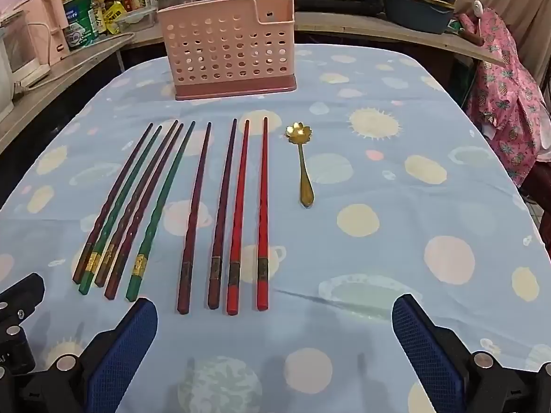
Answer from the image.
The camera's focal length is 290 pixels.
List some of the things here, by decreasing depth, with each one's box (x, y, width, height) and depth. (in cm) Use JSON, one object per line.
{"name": "gold spoon", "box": [286, 122, 28, 86], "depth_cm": 31.1}
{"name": "dark brown chopstick", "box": [95, 120, 83, 167], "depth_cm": 24.5}
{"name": "dark brown chopstick", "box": [72, 123, 81, 161], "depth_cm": 23.7}
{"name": "dark brown chopstick", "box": [105, 123, 79, 177], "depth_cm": 22.6}
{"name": "green chopstick", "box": [78, 126, 84, 169], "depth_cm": 21.4}
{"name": "red chopstick", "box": [257, 117, 12, 194], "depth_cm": 20.9}
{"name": "green chopstick", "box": [126, 121, 69, 181], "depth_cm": 20.8}
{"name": "red chopstick", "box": [177, 122, 34, 193], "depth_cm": 19.7}
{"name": "red chopstick", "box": [207, 119, 30, 190], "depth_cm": 19.5}
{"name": "red chopstick", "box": [226, 120, 23, 195], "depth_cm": 19.4}

